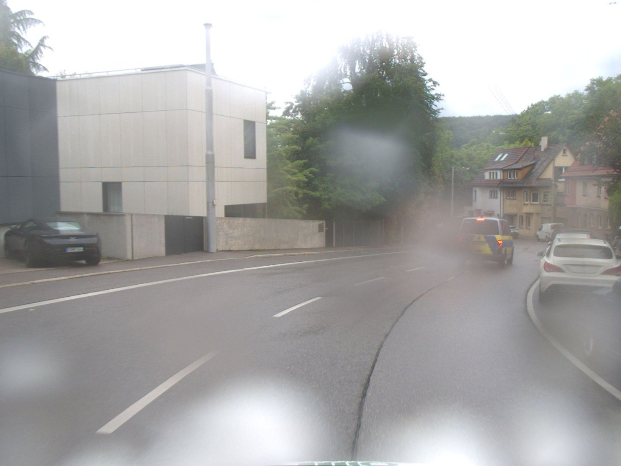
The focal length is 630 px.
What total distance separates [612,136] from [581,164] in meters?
2.16

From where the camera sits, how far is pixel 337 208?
3741 cm

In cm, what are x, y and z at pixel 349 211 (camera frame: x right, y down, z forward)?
(247, -134, 4003)

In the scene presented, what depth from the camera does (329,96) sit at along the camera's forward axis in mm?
37023

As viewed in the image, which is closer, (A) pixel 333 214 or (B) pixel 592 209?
(A) pixel 333 214

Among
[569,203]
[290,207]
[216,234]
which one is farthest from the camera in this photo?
[569,203]

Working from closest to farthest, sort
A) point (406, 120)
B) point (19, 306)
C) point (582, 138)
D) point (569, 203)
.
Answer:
point (19, 306), point (582, 138), point (406, 120), point (569, 203)

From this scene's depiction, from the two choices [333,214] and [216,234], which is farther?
[333,214]

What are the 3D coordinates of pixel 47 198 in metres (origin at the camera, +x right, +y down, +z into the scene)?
(-9.00, -1.14, 21.56)

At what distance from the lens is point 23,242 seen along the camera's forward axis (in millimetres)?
20053

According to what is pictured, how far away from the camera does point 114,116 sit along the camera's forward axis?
90.9ft

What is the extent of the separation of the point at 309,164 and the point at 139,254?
1945cm

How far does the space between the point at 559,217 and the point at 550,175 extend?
6.13m

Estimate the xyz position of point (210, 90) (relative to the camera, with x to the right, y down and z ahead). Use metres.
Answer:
(-3.84, -5.25, 24.22)

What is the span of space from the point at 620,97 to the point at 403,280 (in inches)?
426

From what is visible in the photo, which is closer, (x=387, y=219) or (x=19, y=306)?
(x=19, y=306)

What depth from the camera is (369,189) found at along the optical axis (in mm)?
38173

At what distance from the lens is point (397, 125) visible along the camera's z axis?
39.2 m

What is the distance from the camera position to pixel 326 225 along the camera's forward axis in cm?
3591

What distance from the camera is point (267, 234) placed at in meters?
29.3

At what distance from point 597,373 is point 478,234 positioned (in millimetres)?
17873

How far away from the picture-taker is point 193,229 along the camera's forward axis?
23.7 meters

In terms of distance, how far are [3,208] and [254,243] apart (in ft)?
36.4
